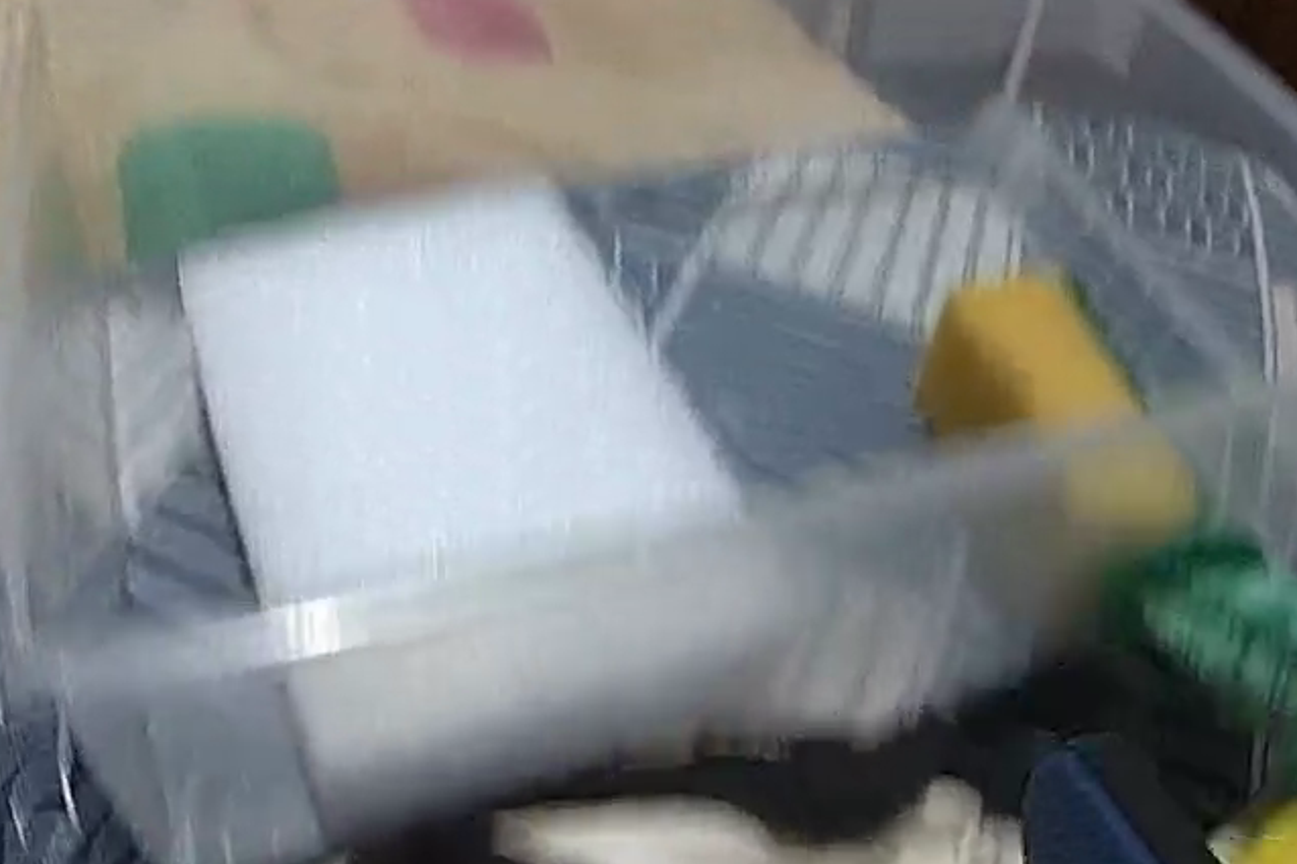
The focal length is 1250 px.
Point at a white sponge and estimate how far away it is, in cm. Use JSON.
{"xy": [436, 387], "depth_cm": 21.3}
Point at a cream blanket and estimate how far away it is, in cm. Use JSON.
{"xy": [314, 41], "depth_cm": 25.1}
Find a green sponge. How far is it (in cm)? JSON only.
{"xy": [222, 183], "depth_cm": 26.5}
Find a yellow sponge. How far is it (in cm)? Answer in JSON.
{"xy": [1025, 356], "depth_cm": 22.2}
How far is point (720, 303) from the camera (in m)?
0.28
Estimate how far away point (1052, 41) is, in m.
0.29
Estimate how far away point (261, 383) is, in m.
0.21
